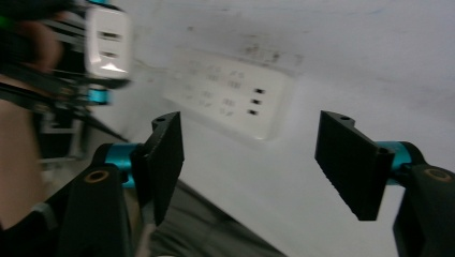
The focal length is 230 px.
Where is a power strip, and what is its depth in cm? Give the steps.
Location: (233, 90)
Edges: (216, 122), (236, 60)
Size in pixels = sqrt((236 - 216)^2 + (122 - 60)^2) = 65 px
Physical size ≈ 8.9 cm
Distance = focal length * physical size / size in pixels = 230 * 8.9 / 65 = 31.5 cm
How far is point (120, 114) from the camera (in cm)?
54.8
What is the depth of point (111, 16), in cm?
17.0
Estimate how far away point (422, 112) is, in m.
0.22
